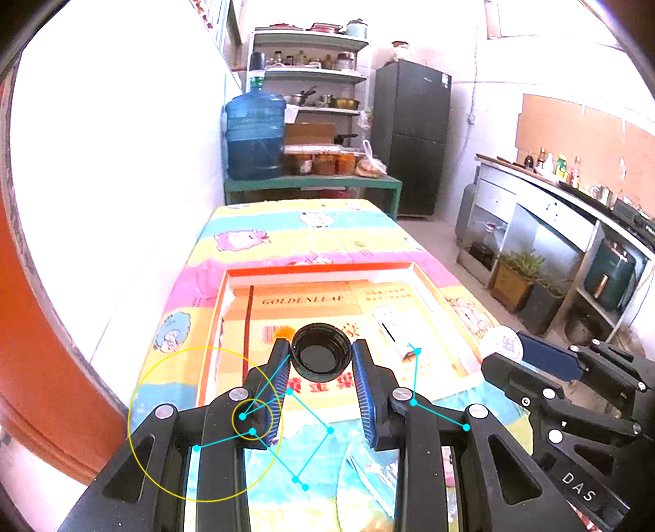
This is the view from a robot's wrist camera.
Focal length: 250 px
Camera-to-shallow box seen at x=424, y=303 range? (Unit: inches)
roughly 14.1in
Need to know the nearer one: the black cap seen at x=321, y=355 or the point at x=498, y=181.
the black cap seen at x=321, y=355
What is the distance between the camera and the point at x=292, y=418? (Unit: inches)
roughly 7.6in
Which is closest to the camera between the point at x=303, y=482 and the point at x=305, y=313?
the point at x=303, y=482
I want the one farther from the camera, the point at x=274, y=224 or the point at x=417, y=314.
the point at x=274, y=224
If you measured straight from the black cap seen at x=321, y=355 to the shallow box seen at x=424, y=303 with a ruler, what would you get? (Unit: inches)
roughly 11.1in
